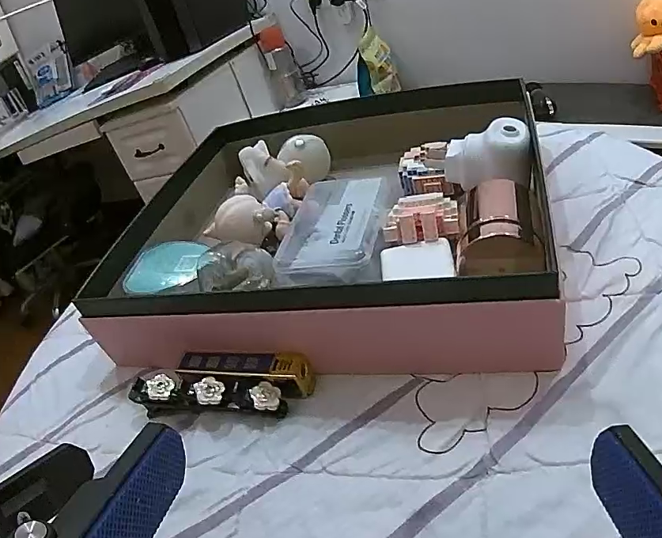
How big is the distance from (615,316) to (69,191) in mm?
1970

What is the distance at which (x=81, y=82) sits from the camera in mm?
1837

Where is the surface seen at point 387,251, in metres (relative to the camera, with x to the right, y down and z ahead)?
(0.031, -0.009, 0.270)

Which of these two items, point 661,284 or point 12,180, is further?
point 12,180

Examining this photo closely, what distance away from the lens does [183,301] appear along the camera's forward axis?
9.68 inches

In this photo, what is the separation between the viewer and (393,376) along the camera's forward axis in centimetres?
23.7

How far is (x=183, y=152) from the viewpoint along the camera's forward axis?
3.902ft

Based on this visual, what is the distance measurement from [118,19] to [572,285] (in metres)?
1.704

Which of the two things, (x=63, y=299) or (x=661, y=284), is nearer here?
(x=661, y=284)

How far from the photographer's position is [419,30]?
1268mm

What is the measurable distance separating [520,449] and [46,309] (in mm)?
2208

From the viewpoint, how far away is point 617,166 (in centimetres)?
30.6

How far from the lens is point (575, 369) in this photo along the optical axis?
7.94 inches

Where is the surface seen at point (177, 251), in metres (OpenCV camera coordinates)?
(-0.104, -0.012, 0.319)

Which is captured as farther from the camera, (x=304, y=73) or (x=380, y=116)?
(x=304, y=73)

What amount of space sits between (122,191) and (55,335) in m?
2.135

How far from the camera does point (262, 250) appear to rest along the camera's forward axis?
12.62 inches

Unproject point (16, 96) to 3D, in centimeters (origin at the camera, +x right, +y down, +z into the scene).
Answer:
(-164.5, -89.2, 202.6)

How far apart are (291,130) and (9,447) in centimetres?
34.6

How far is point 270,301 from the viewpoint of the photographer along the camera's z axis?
8.90 inches

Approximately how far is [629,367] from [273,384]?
6.85 inches

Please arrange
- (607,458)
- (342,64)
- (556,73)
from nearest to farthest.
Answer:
(607,458) < (556,73) < (342,64)

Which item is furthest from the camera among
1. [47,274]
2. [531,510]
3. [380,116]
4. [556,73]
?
[47,274]
